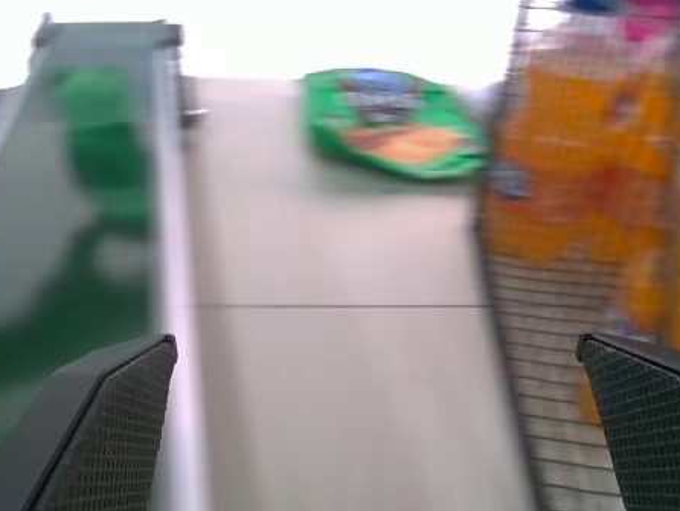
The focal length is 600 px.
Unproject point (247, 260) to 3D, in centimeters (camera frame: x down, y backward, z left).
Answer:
(0.3, -36.4, 5.6)

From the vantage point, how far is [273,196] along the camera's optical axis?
1.403 ft

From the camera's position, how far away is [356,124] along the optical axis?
0.482 meters

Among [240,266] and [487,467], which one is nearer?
[487,467]

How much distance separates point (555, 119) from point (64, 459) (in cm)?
31.7

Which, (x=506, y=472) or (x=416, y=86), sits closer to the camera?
(x=506, y=472)

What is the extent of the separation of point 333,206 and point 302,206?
0.021 meters

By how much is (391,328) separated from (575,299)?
117 millimetres

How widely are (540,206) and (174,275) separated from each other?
0.217m

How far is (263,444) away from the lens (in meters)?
0.250

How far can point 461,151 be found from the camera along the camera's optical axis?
1.513ft

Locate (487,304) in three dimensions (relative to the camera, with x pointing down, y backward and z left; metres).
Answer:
(0.028, -0.341, -0.082)

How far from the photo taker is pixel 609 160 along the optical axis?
0.332 m

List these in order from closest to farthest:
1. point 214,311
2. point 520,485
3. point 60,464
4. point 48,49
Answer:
1. point 60,464
2. point 520,485
3. point 214,311
4. point 48,49

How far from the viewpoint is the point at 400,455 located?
25.1cm

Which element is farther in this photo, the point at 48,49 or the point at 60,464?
the point at 48,49

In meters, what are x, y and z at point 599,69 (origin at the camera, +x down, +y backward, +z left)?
(-0.094, -0.314, -0.131)

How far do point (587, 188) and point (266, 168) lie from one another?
0.230 m

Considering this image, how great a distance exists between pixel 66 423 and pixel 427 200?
38.2 centimetres

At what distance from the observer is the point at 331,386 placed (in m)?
0.282

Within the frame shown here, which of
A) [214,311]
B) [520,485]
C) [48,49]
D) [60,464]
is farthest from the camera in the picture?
[48,49]

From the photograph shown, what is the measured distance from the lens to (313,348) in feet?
0.993

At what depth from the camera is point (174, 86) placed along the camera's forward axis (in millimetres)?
425
